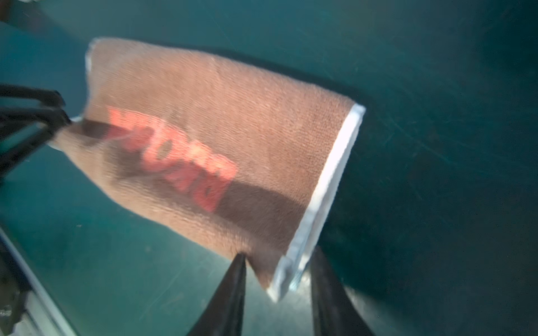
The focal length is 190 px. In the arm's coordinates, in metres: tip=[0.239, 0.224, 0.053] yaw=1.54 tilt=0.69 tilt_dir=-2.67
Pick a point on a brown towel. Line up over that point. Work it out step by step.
Brown towel: at (213, 144)
Spot straight below the gripper: (272, 260)
Gap right in the picture ≈ -0.051 m
Gap up in the picture ≈ 0.064 m
Picture right, in the arm's axes = (cos(yaw), sin(yaw)) = (cos(1.54), sin(1.54)) = (0.031, 1.000)
Picture up, in the arm's axes = (-sin(yaw), cos(yaw)) = (-1.000, 0.031)
Move = gap right × picture right + gap up × picture up = -0.051 × (0.031, 1.000) + 0.064 × (-1.000, 0.031) = (-0.066, -0.049) m
New position = tip + move = (0.239, 0.224) + (-0.066, -0.049) = (0.173, 0.175) m
Length of the move = √((-0.066)² + (-0.049)²) = 0.082 m
Lined up before the move (within 0.02 m)? 0.082 ≥ 0.02, so no
